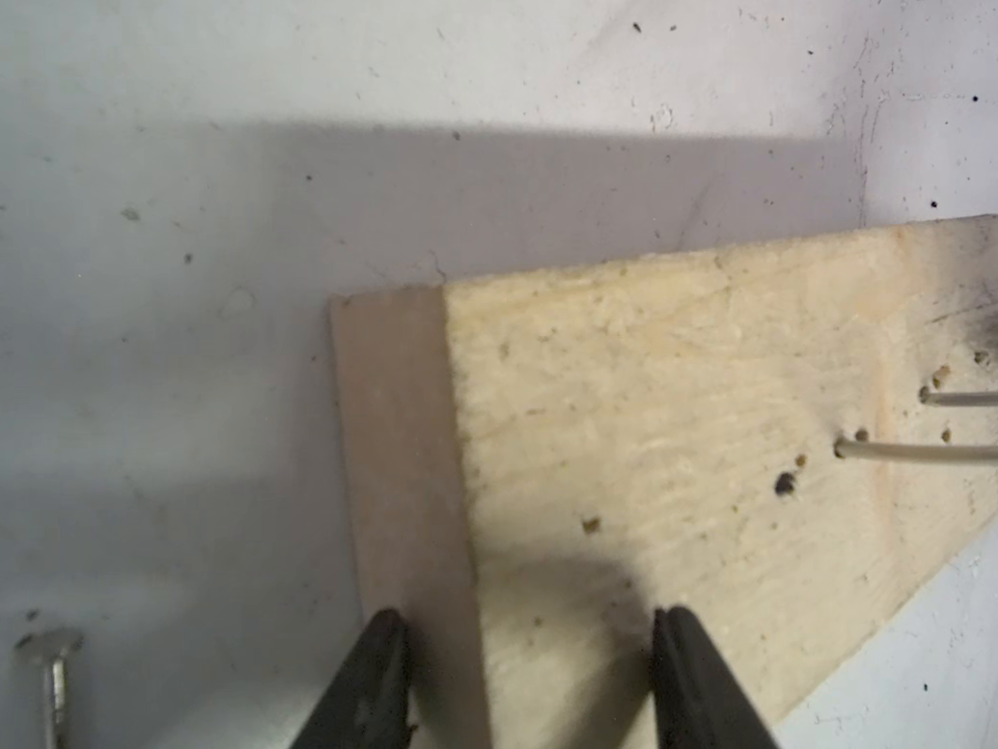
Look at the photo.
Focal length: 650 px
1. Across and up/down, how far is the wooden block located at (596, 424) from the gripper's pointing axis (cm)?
right: 0.8 cm and up: 2.8 cm
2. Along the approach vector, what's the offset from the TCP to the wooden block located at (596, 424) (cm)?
1.3 cm
